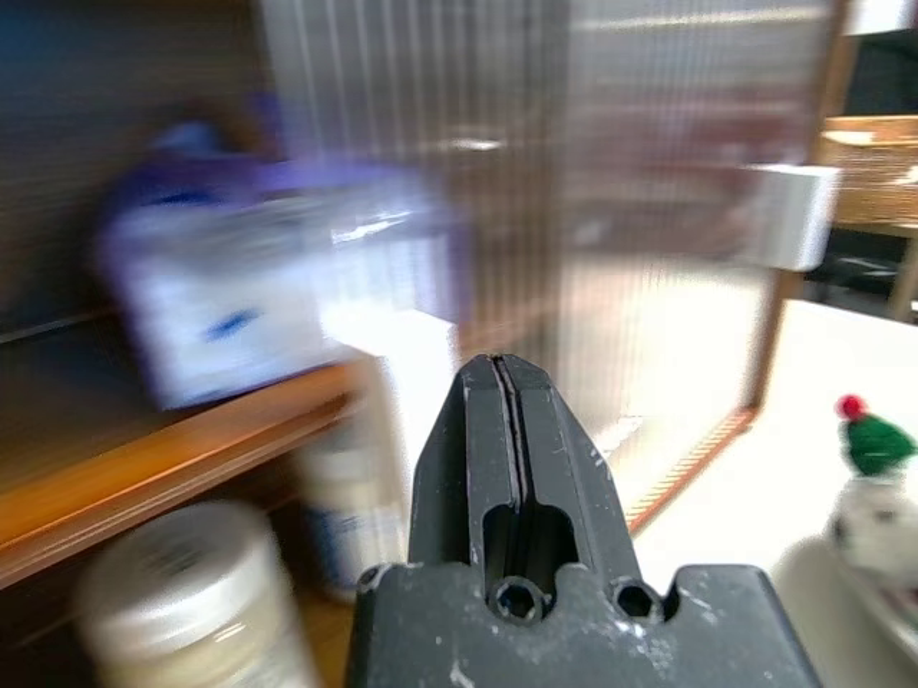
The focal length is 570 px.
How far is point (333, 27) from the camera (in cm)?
14.9
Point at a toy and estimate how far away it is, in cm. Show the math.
Pixel: (875, 523)
Endpoints: (874, 416), (874, 576)
Size in the image = 576 − 416 = 160 px
Real size ≈ 6.9 cm
Distance from the camera = focal length × real size ÷ size in the image = 570 × 6.9 ÷ 160 = 24.6 cm
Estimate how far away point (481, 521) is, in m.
0.067
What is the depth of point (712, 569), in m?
0.061
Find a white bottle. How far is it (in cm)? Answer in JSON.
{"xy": [187, 602], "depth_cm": 16.7}
